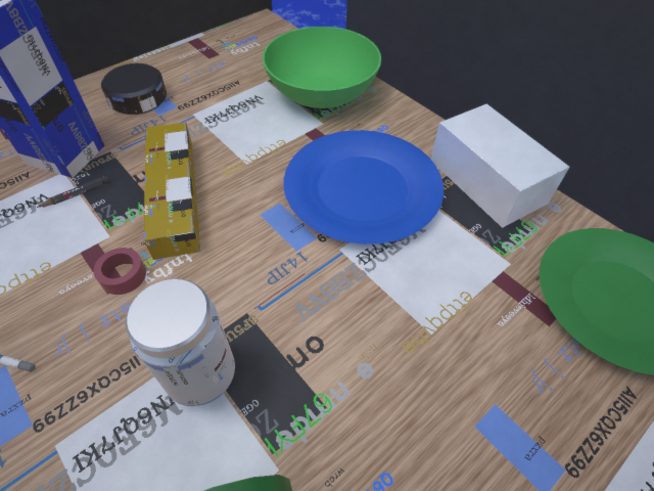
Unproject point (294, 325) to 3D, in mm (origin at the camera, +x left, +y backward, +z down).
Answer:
(32, -453, 80)

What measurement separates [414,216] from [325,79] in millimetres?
308

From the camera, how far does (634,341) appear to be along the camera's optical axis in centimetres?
44.3

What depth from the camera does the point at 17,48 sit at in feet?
1.51

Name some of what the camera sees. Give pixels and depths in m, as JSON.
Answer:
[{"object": "can", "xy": [134, 88], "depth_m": 0.635}, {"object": "jar", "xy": [181, 341], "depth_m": 0.317}, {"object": "plate", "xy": [363, 186], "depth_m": 0.567}]

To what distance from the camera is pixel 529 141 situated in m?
0.53

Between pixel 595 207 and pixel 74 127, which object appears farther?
pixel 595 207

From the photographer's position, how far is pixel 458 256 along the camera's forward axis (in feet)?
1.67

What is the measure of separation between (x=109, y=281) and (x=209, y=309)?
0.598ft

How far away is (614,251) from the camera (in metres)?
0.50

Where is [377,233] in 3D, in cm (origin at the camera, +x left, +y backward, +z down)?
(-5.7, -51.1, -1.3)

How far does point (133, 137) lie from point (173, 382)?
1.317 feet

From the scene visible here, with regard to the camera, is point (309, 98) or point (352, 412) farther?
point (309, 98)

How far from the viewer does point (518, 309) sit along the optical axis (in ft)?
1.53

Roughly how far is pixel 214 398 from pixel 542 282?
343 millimetres

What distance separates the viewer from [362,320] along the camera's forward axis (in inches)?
18.00

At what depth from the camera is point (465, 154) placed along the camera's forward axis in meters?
0.54

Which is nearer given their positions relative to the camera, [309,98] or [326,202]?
[326,202]
